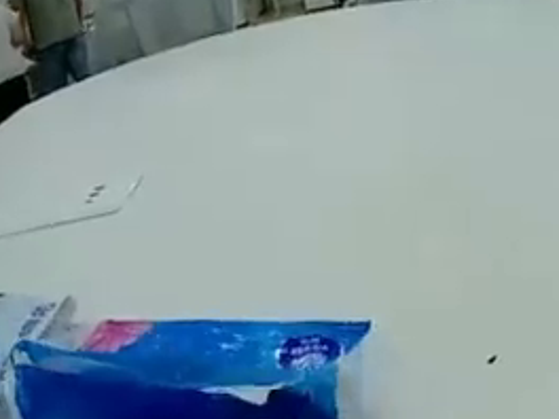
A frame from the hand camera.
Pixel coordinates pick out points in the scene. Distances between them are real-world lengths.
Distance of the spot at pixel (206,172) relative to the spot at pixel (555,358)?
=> 27.9 cm.
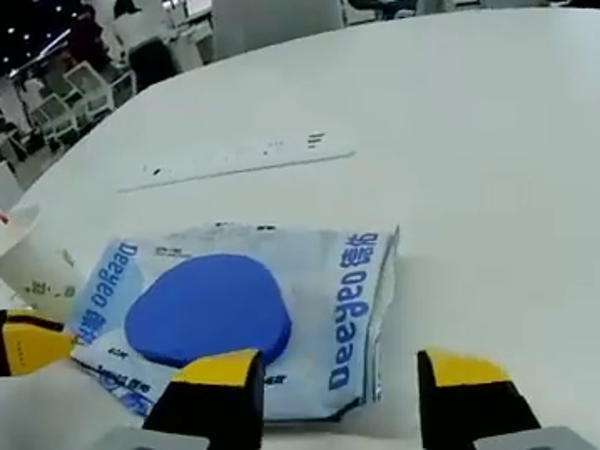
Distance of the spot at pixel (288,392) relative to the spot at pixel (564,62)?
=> 48.5 cm.
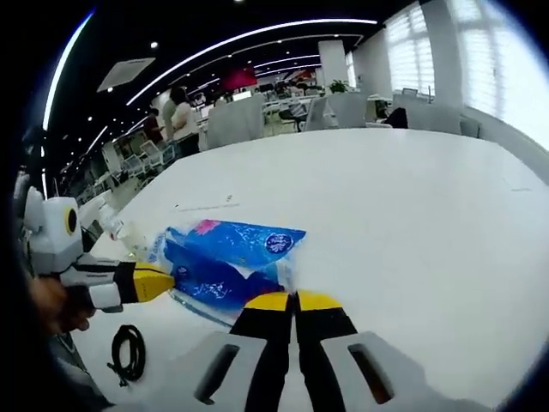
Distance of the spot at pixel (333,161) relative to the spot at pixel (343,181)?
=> 12.7 cm.
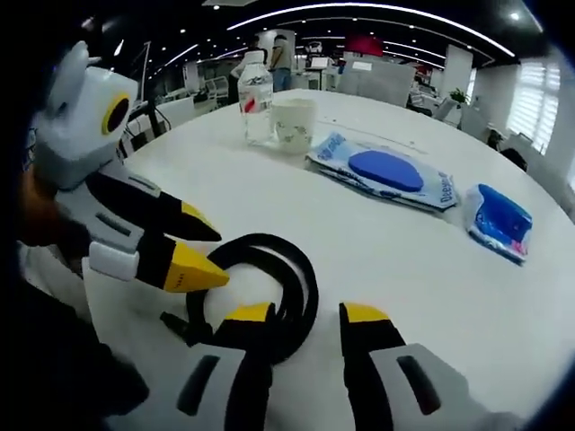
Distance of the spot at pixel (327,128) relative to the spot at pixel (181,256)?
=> 40.8 cm.
